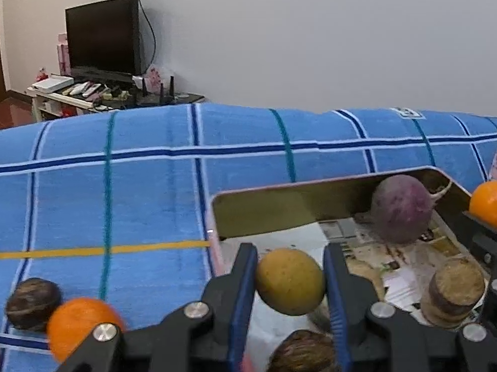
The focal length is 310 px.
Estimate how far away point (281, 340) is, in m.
0.15
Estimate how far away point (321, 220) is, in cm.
24.3
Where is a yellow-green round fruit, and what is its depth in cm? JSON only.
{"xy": [291, 281], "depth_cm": 10.6}
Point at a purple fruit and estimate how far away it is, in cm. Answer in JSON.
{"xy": [401, 209], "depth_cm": 20.6}
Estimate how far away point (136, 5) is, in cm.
123.2
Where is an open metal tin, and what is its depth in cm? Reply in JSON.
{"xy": [278, 197], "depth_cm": 21.1}
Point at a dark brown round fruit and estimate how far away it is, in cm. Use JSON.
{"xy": [306, 366], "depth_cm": 12.1}
